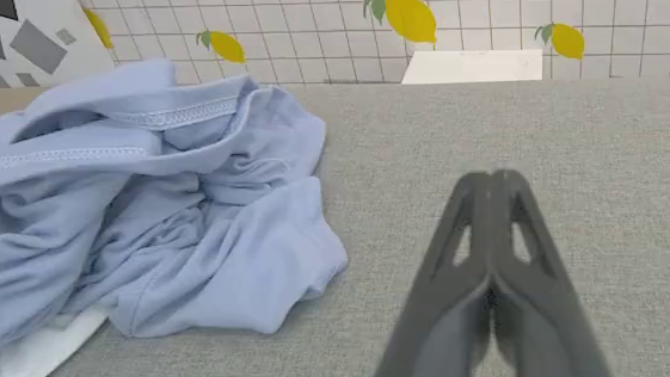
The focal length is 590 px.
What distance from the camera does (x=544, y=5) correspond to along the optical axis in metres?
0.86

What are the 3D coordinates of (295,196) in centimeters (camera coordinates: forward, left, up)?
(32.9, 2.0, -0.3)

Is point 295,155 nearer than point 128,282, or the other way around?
point 128,282

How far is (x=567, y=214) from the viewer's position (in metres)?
0.29

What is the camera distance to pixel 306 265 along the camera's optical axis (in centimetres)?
28.9

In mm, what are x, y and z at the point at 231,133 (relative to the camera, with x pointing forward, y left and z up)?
(304, 50, 28)

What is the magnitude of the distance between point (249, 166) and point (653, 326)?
220 mm

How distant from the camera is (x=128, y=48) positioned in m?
1.14

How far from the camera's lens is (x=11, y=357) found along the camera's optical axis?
0.30 meters

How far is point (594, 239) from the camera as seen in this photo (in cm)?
27.5

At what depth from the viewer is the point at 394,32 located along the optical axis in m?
0.97

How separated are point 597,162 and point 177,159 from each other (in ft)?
0.74

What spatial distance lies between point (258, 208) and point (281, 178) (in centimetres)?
3.8

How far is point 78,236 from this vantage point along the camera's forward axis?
28.3 cm

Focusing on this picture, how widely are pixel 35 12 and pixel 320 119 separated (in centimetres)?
94.6

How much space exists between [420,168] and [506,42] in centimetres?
64.8

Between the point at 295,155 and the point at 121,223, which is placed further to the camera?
the point at 295,155

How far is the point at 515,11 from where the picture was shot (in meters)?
0.88

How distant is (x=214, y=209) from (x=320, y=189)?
6.1cm

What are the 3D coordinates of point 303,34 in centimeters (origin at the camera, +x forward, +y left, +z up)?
(102.1, 5.2, 26.8)
